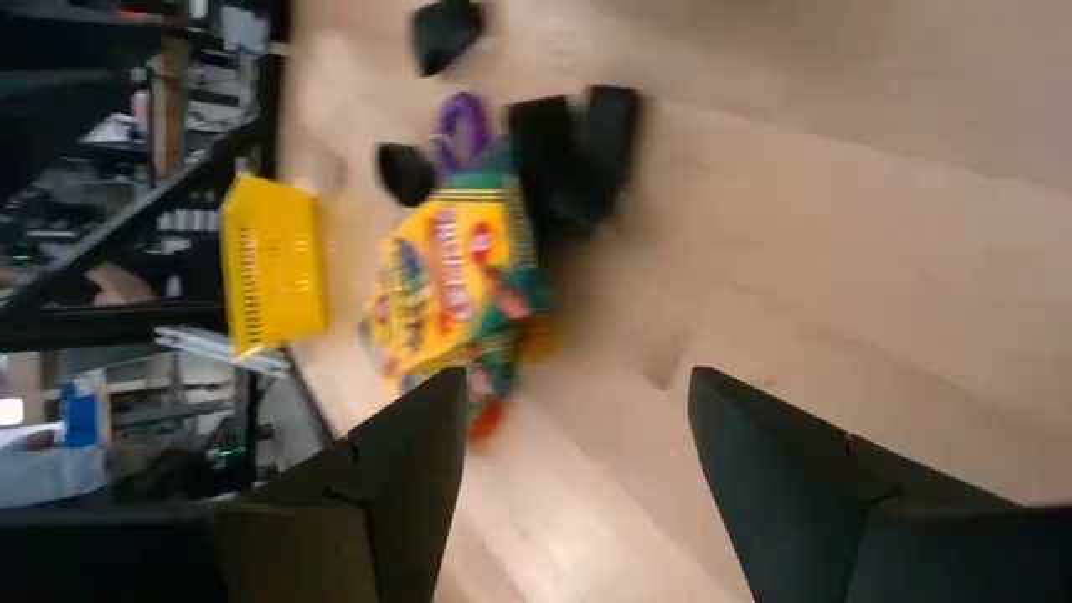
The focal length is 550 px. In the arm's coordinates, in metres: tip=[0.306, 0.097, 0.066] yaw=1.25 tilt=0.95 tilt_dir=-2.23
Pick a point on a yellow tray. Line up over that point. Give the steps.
Yellow tray: at (273, 270)
Going straight down, the gripper lands at: (798, 347)
Gap right in the picture ≈ -0.414 m
Gap up in the picture ≈ 0.009 m
Picture right, in the arm's axes = (cos(yaw), sin(yaw)) = (cos(1.25), sin(1.25)) = (0.315, 0.949)
Picture up, in the arm's axes = (-sin(yaw), cos(yaw)) = (-0.949, 0.315)
Move = gap right × picture right + gap up × picture up = -0.414 × (0.315, 0.949) + 0.009 × (-0.949, 0.315) = (-0.139, -0.390) m
Goal = tip + move = (0.306, 0.097) + (-0.139, -0.390) = (0.167, -0.293) m
Length of the move = √((-0.139)² + (-0.390)²) = 0.414 m
Already lined up (within 0.02 m)? 0.414 ≥ 0.02, so no
